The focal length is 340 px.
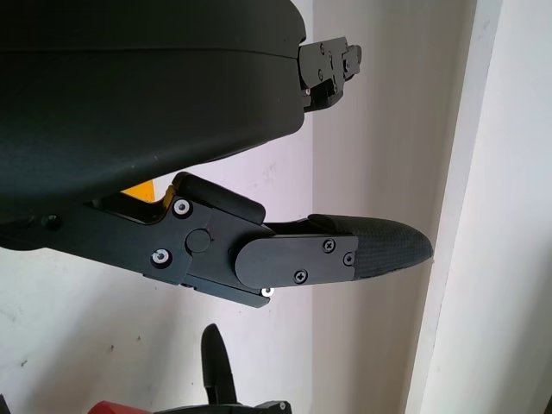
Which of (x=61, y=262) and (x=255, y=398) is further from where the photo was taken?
(x=255, y=398)

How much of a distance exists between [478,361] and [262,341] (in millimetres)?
359

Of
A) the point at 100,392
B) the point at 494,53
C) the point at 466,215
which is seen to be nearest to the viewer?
the point at 100,392

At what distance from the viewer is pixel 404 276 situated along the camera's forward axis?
0.420m

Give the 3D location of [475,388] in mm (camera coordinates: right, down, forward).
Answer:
(310, 286, 518)

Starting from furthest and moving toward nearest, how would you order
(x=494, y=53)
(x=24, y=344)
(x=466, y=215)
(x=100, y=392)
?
(x=466, y=215), (x=494, y=53), (x=100, y=392), (x=24, y=344)

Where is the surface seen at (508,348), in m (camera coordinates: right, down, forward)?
(0.347, 0.216, 0.498)

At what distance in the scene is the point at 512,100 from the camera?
34.8 centimetres

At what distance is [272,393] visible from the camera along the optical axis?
385 mm

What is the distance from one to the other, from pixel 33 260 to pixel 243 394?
0.254 meters

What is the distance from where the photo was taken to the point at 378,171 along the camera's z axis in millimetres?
395

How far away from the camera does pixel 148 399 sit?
0.702ft

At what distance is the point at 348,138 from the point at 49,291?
331 mm

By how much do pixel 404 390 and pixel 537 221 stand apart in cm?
28.8

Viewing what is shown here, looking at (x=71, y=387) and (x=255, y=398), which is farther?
(x=255, y=398)

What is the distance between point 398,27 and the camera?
1.118 feet

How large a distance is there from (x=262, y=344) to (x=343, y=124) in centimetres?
26.0

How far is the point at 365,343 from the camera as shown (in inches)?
18.98

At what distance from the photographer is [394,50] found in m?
0.349

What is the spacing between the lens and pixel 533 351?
0.513m

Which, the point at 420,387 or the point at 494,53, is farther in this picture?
the point at 420,387

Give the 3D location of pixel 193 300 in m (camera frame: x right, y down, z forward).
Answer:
(-0.059, 0.070, 0.245)

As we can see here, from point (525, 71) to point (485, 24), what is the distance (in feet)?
0.255
